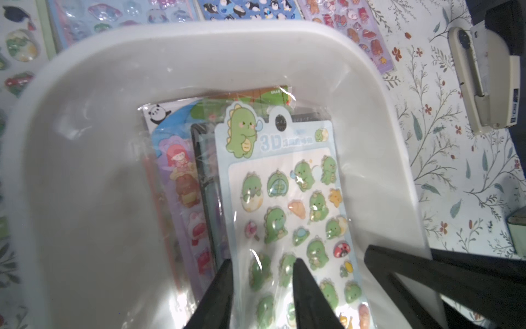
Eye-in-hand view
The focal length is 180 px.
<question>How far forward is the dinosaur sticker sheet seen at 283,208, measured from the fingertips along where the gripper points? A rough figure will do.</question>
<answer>0.02 m.</answer>
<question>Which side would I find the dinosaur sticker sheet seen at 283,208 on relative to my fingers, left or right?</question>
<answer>Right.</answer>
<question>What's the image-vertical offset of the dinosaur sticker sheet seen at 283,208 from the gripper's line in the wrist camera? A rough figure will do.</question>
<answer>Up 0.02 m.</answer>
